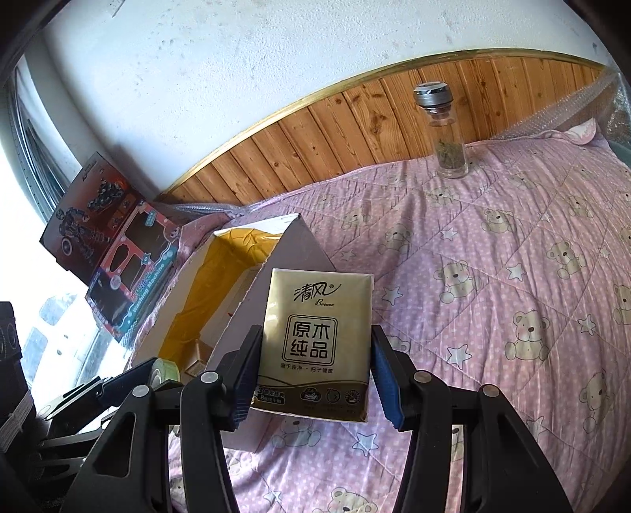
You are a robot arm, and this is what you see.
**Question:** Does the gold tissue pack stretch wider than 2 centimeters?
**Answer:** yes

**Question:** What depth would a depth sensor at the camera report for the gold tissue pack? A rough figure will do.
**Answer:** approx. 12 centimeters

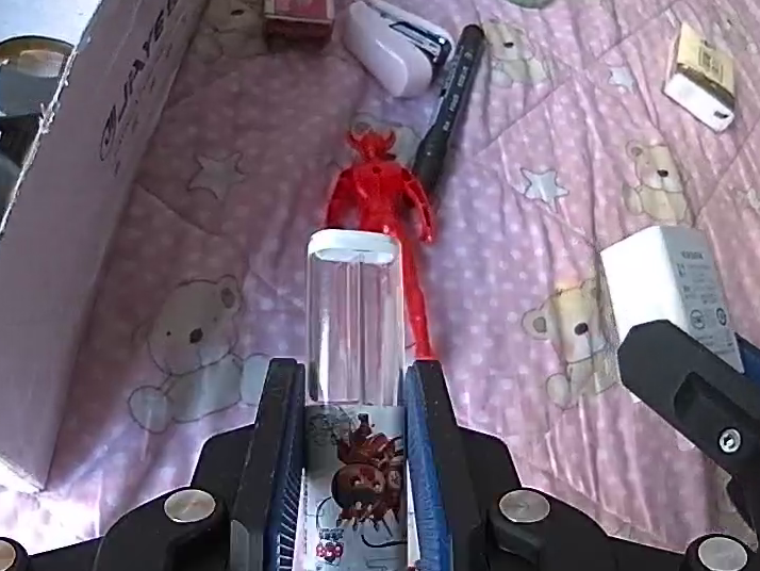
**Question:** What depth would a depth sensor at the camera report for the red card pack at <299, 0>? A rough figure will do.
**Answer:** approx. 34 centimeters

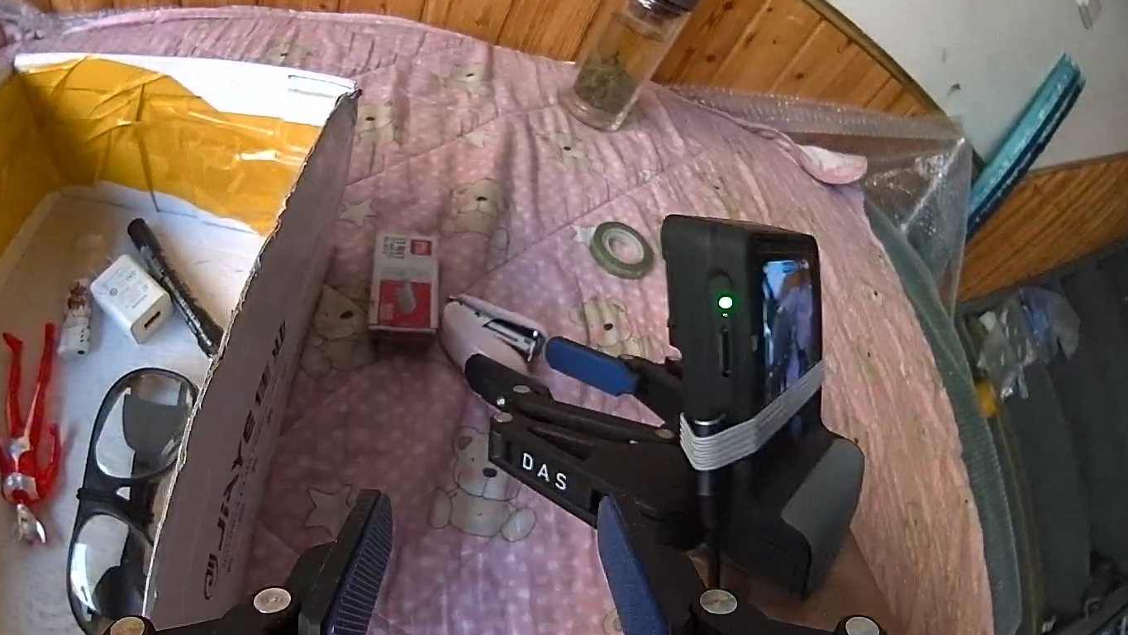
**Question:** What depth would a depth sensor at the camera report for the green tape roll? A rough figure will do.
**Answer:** approx. 38 centimeters

